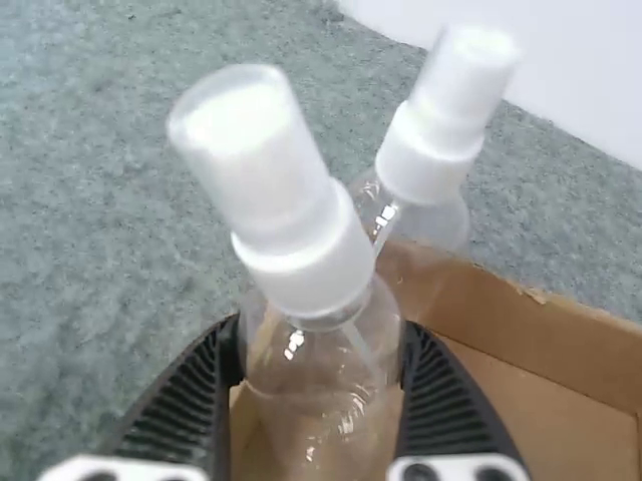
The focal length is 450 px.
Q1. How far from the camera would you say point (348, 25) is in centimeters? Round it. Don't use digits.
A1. thirty-nine centimetres

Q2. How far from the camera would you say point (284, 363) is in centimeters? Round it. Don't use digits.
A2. eleven centimetres

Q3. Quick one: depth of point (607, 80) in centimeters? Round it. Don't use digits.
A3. thirty centimetres

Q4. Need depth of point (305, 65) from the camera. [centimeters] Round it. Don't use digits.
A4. thirty-five centimetres

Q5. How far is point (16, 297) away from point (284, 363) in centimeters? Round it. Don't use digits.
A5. eighteen centimetres

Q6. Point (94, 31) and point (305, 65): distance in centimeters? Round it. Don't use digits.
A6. sixteen centimetres

